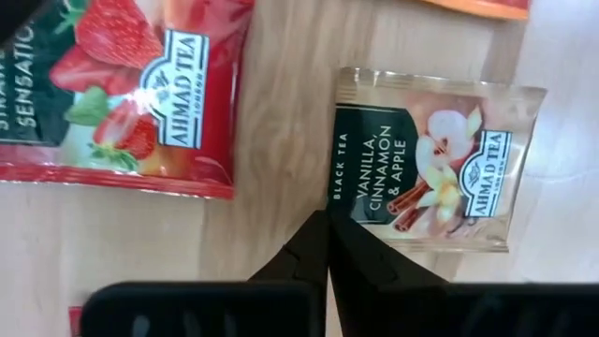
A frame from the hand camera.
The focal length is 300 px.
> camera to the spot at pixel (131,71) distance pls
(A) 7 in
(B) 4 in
(B)
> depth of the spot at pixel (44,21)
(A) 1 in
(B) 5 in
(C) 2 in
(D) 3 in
(D)
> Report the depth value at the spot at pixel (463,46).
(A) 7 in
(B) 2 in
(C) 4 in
(C)
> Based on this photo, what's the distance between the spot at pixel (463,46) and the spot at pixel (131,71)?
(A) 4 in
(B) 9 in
(A)
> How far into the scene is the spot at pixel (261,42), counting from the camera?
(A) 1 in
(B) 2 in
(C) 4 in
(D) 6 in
(C)
